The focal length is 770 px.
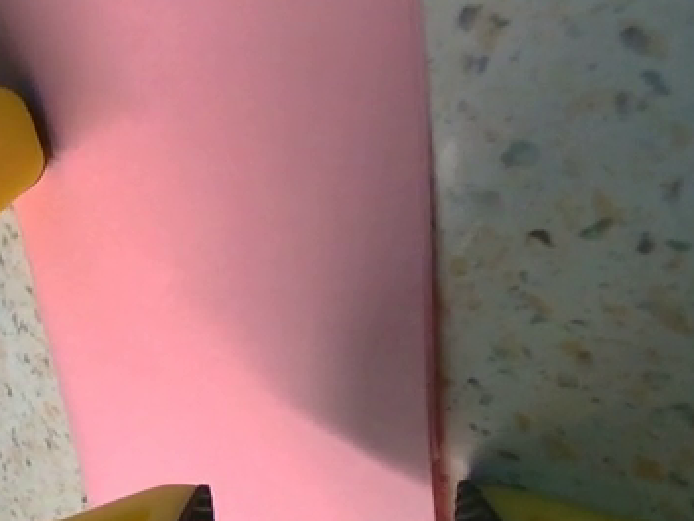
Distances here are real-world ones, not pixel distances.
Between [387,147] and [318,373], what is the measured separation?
36mm

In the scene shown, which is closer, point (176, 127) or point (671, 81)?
point (671, 81)

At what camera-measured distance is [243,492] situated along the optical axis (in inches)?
5.05

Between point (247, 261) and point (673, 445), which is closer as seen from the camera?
point (673, 445)

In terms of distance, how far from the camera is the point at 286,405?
0.366ft

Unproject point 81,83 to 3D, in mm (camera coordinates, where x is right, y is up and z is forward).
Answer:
(-41, 27, 116)

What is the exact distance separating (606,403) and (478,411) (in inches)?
0.62

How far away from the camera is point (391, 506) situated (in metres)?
0.104

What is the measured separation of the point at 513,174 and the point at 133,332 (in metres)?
0.082

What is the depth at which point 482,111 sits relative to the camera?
0.074 metres

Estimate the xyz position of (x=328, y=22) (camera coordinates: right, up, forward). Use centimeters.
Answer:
(-0.2, 2.5, 8.1)

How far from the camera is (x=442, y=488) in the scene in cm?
9.6

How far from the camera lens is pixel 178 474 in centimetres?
14.1

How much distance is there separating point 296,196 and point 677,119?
4.6 cm

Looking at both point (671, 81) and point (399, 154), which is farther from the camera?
point (399, 154)

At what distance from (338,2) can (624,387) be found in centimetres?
4.8

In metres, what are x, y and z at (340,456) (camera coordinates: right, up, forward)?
(-0.001, -0.027, 0.108)

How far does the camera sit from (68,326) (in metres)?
0.149

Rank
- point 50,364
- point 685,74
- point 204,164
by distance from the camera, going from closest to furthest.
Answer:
point 685,74
point 204,164
point 50,364

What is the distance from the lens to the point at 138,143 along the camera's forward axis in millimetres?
111

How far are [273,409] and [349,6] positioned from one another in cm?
6.1

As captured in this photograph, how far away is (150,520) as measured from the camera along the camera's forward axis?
0.258ft

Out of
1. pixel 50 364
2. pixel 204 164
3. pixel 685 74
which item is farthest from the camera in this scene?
pixel 50 364
